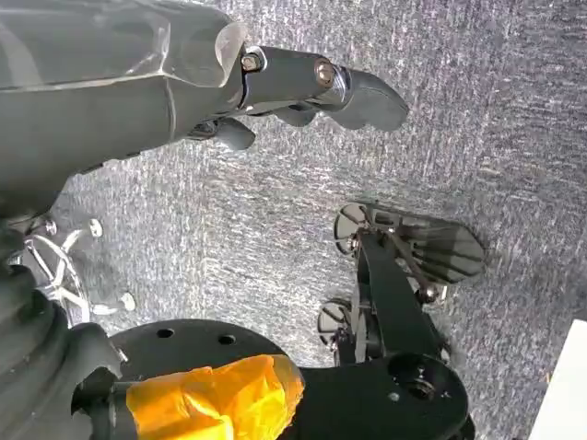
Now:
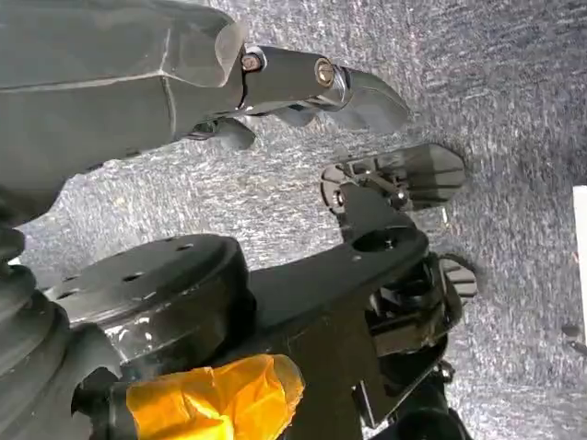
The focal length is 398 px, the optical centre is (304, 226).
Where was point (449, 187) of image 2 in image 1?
[460, 272]
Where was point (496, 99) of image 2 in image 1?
[539, 210]
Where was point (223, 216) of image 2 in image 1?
[225, 203]
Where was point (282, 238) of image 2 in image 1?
[276, 247]
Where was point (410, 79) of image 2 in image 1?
[466, 155]
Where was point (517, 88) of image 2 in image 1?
[564, 209]
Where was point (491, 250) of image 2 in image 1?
[474, 341]
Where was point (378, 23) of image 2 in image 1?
[458, 88]
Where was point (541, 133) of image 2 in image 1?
[568, 258]
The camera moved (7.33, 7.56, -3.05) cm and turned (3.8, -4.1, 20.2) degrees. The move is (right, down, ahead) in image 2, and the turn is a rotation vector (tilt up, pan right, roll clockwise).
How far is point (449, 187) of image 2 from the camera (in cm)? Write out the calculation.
Same point in image 1: (460, 272)
Lens distortion: small
Without the rotation = (460, 272) rotated by (-3.8, 4.1, -20.2) degrees = (506, 236)
Shift in x = 506 - 449 = 57 px
Pixels from centre = 506 - 304 = 202 px
Depth = (focal length × move right - pixels from centre × move ahead) / shift = (398 × 7.33 - 202 × (-3.05)) / 57 = (2917.34 - (-616.1)) / 57 = 3533.44 / 57 = 62.0 cm
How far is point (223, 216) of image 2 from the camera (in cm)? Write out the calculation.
Same point in image 1: (225, 203)
Lens distortion: small
Without the rotation = (225, 203) rotated by (-3.8, 4.1, -20.2) degrees = (255, 252)
Shift in y = 252 - 216 = 36 px
Pixels from centre = 252 - 226 = 26 px
Depth = (focal length × move down - pixels from centre × move ahead) / shift = (398 × 7.56 - 26 × (-3.05)) / 36 = (3008.88 - (-79.3)) / 36 = 3088.18 / 36 = 85.8 cm
